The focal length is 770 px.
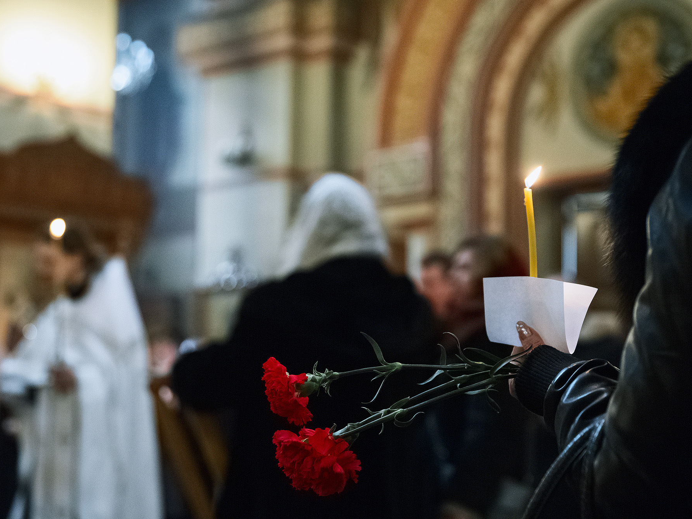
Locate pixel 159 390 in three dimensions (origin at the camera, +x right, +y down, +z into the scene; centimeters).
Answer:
(-64, 45, 265)

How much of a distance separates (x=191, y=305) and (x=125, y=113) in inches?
162

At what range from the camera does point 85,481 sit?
331 centimetres

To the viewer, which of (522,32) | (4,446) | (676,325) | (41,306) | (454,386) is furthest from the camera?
(41,306)

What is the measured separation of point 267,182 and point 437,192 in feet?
6.03

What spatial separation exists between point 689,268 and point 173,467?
4101 millimetres

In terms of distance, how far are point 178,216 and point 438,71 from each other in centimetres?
480

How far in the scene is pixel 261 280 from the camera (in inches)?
291

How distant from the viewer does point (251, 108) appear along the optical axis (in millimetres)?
7780

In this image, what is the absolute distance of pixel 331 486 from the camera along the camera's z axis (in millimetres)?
921

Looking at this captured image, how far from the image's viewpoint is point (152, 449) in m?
3.58

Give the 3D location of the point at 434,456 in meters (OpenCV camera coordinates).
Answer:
(0.33, 0.72, 2.84)

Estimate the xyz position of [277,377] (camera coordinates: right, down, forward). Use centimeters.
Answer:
(-9, 15, 98)

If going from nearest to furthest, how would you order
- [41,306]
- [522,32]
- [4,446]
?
[4,446] → [522,32] → [41,306]

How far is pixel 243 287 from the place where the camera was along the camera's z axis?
7413mm

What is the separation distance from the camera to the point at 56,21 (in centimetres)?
958

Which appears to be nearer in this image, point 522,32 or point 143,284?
point 522,32

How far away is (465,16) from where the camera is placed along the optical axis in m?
6.53

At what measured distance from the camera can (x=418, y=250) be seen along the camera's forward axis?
22.7 feet

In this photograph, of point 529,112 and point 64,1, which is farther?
point 64,1

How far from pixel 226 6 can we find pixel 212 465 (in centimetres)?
661

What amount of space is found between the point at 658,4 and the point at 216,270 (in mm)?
4714

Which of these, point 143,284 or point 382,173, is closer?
point 382,173
